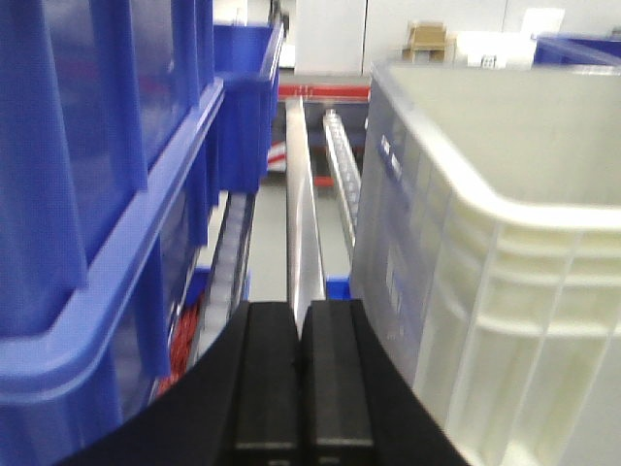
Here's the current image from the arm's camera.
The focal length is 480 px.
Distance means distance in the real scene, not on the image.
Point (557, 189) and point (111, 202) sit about 412 mm from each other.
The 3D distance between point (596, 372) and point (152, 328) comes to 269 mm.
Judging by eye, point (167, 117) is 382 mm from the camera.
